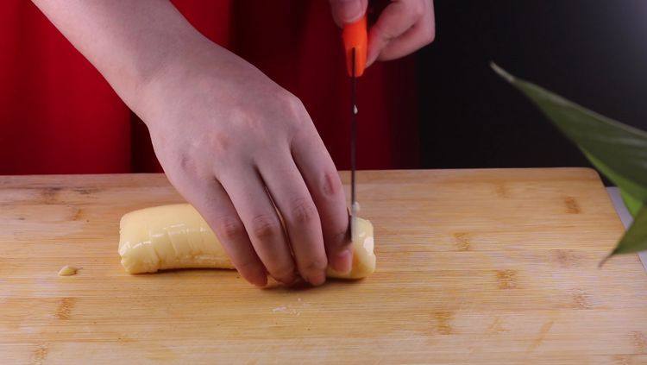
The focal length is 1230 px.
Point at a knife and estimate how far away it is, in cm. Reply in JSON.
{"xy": [355, 72], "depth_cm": 75.5}
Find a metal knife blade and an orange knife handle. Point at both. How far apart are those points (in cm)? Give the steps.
Metal knife blade: pixel (352, 144), depth ~ 73.0 cm
Orange knife handle: pixel (357, 43), depth ~ 74.5 cm
Offset in the image plane ~ 6.2 cm
Depth offset = 74.5 - 73.0 = 1.5 cm
Distance = sqrt(offset in the image plane**2 + depth offset**2) = sqrt(6.2**2 + 1.5**2) = 6.4 cm
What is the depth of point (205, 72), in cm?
65.9
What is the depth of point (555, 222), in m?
0.762
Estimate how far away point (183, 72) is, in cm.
66.1
